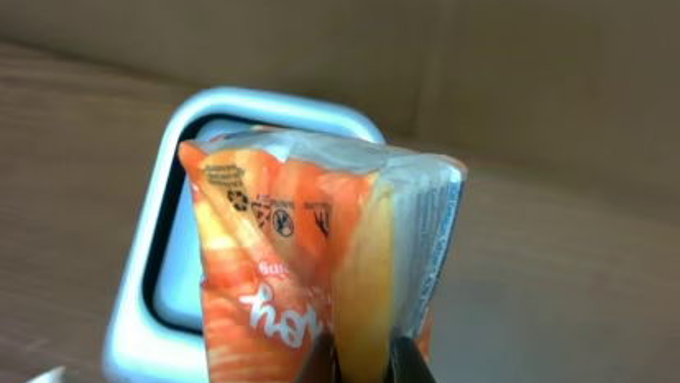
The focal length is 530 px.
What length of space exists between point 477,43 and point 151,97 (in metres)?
0.191

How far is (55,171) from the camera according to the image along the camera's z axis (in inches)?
11.63

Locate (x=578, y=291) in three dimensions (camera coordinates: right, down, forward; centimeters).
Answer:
(12.0, 5.0, 26.3)

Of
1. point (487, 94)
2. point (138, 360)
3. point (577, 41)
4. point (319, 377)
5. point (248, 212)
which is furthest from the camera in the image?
point (487, 94)

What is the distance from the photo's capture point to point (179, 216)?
0.200 metres

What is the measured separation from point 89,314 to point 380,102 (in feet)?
0.589

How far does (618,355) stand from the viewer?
0.249m

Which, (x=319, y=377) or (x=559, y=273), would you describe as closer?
(x=319, y=377)

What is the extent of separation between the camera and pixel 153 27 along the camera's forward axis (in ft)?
0.943

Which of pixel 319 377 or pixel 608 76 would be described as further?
pixel 608 76

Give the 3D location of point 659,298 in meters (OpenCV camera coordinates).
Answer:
(0.160, 0.053, 0.261)

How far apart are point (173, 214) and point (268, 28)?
0.112 metres

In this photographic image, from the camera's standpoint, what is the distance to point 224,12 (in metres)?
0.263

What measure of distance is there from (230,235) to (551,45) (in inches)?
6.94

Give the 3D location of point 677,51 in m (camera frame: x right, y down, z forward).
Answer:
(0.136, -0.056, 0.205)

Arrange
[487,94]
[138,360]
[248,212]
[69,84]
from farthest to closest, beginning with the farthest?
1. [69,84]
2. [487,94]
3. [138,360]
4. [248,212]

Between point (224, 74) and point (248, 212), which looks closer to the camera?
point (248, 212)

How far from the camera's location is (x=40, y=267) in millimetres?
271

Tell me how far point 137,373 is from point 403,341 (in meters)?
0.141

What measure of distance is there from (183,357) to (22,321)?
0.385 ft

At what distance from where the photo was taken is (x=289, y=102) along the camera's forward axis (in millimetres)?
201

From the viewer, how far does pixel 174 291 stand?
0.641ft

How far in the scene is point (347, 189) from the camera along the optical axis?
8.9 centimetres
